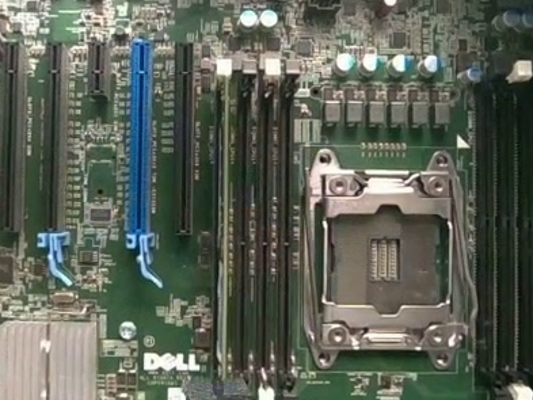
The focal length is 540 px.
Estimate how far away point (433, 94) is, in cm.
25.8
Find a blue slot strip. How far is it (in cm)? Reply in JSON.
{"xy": [139, 239], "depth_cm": 24.7}
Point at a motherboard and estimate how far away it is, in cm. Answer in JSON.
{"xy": [274, 171], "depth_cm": 25.6}
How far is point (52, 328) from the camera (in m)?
0.248
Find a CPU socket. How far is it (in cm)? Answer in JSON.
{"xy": [379, 225], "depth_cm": 25.3}
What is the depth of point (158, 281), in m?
0.241
